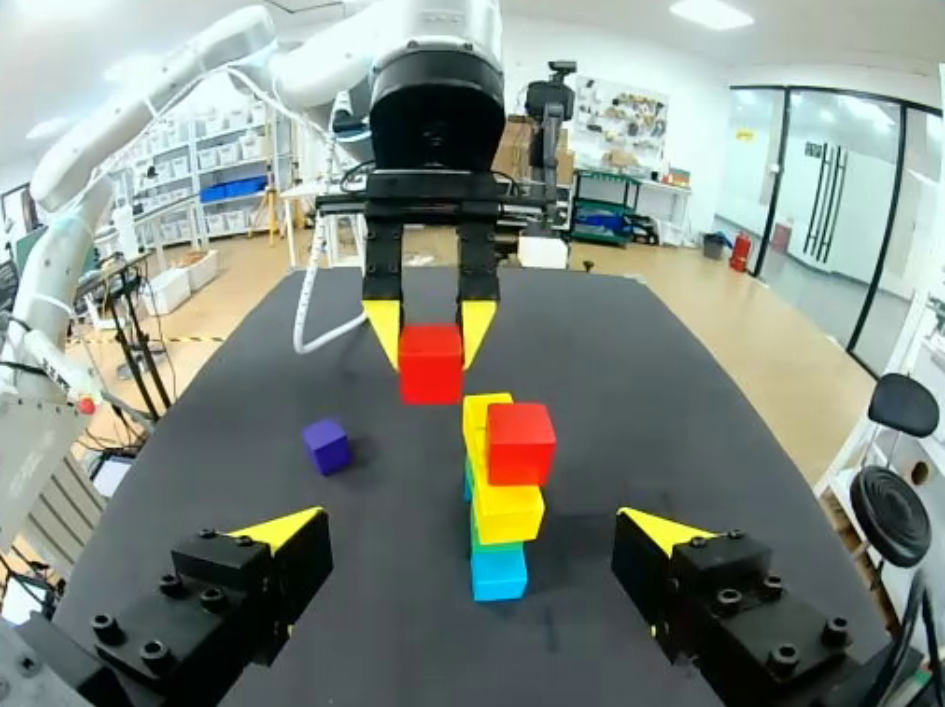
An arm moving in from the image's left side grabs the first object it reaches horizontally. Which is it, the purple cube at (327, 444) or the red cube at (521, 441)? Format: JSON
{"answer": "the purple cube"}
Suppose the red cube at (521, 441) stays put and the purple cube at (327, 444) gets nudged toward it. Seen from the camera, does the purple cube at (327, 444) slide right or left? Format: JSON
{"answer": "right"}
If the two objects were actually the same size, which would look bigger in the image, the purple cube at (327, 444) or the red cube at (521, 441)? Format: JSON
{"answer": "the red cube"}
